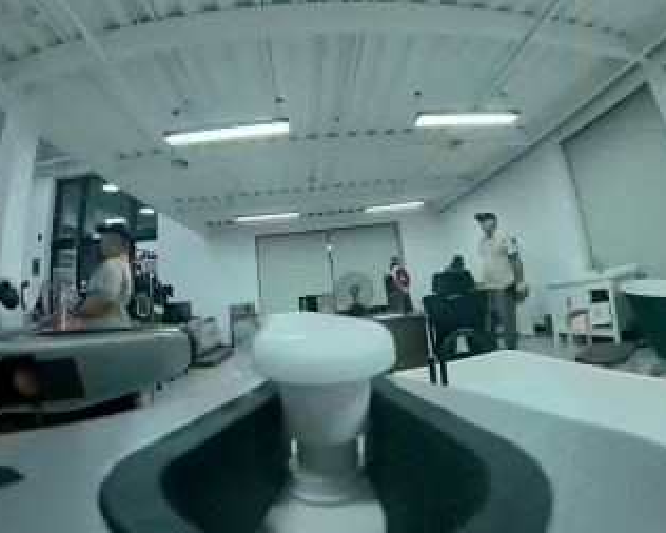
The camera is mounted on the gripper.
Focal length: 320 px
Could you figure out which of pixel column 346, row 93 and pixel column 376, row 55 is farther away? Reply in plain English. Pixel column 346, row 93, it's more distant.
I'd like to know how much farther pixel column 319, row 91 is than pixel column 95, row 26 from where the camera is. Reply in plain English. Around 1.26 m deeper.
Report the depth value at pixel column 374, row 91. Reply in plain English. The camera is 2.86 m from pixel column 374, row 91.
